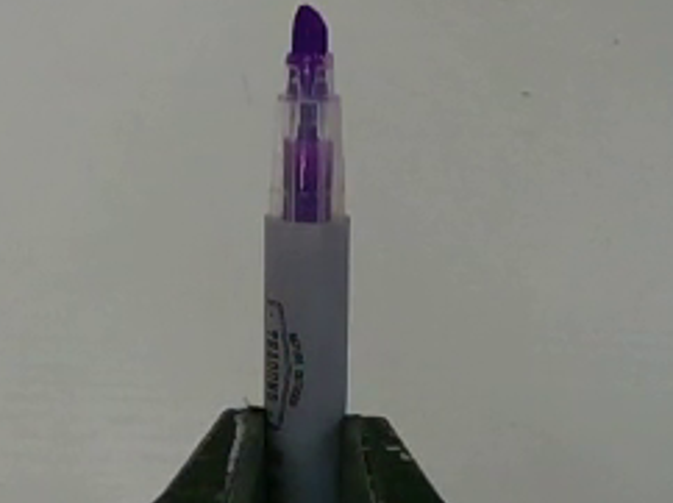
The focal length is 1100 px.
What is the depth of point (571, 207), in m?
0.346
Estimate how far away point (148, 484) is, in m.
0.289
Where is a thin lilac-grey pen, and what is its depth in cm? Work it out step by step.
Pixel: (307, 220)
Edges: (264, 392), (345, 393)
Size in the image = sqrt((345 - 264)^2 + (393 - 392)^2) = 81 px
Real size: about 1.0 cm
Distance = focal length * real size / size in the image = 1100 * 1.0 / 81 = 13.6 cm
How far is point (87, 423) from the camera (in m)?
0.288
